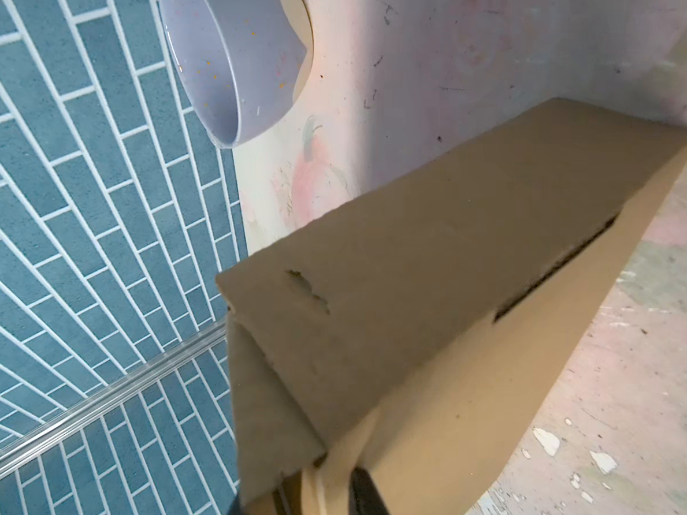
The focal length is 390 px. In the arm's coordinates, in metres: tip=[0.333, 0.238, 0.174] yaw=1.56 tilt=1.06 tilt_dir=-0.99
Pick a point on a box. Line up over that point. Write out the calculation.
Box: at (459, 276)
Going straight down, the gripper lands at: (652, 205)
Gap right in the image ~ -0.012 m
Gap up in the image ~ 0.026 m (as if seen from straight overhead; perspective puts the point's pixel below the landing spot)
Image right, in the arm's axes = (cos(yaw), sin(yaw)) = (cos(1.56), sin(1.56)) = (0.011, 1.000)
Image up, in the arm's axes = (-sin(yaw), cos(yaw)) = (-1.000, 0.011)
Move = gap right * image right + gap up * image up = -0.012 * (0.011, 1.000) + 0.026 * (-1.000, 0.011) = (-0.026, -0.012) m
Goal = tip + move = (0.333, 0.238) + (-0.026, -0.012) = (0.307, 0.226) m
Length of the move = sqrt((-0.026)**2 + (-0.012)**2) = 0.029 m
Lined up before the move (within 0.02 m)? 0.029 >= 0.02, so no
